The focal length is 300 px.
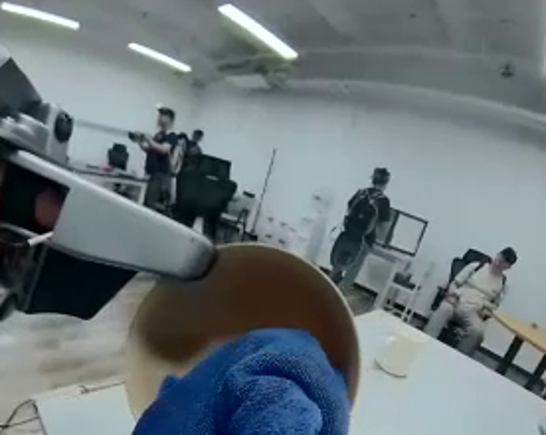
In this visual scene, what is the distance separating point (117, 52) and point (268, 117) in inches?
121.75

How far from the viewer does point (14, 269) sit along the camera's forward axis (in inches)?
4.94

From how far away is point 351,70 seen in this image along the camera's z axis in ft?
13.647

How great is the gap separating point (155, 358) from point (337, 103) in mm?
5086

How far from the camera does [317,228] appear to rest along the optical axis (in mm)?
4415

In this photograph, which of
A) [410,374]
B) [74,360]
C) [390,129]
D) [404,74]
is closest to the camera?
[410,374]

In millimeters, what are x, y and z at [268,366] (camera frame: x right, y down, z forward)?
(-2, 56, 104)

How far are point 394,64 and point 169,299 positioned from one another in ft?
14.682

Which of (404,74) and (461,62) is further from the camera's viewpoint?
(404,74)

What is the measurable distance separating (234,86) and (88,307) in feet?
22.346

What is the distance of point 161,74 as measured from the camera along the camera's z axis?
233.33 inches

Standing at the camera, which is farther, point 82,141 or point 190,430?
point 82,141

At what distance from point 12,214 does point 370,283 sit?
3991 millimetres

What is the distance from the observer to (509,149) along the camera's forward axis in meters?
3.128

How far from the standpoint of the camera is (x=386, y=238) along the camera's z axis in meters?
3.425

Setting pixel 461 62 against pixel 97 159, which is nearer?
pixel 461 62

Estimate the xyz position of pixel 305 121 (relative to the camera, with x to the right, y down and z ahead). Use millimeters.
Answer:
(537, -1614, 5085)

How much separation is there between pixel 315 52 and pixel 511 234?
3.555 metres

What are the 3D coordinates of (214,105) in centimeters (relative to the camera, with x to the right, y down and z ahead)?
(-124.4, -245.8, 655.0)

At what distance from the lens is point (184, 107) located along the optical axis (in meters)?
6.553

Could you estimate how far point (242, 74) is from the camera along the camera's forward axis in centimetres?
544.9

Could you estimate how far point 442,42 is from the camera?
343.7cm

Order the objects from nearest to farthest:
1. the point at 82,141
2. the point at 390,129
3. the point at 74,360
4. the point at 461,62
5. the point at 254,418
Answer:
1. the point at 254,418
2. the point at 74,360
3. the point at 461,62
4. the point at 390,129
5. the point at 82,141
